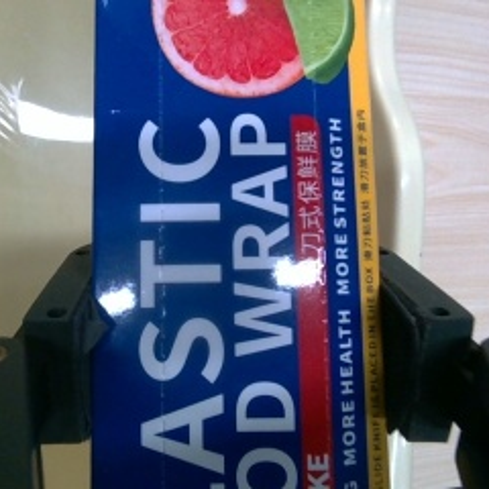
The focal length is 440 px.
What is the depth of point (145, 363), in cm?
8.1
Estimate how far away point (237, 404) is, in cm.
8.0
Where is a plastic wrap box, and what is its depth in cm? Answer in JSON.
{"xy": [233, 204], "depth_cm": 8.3}
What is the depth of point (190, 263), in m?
0.082
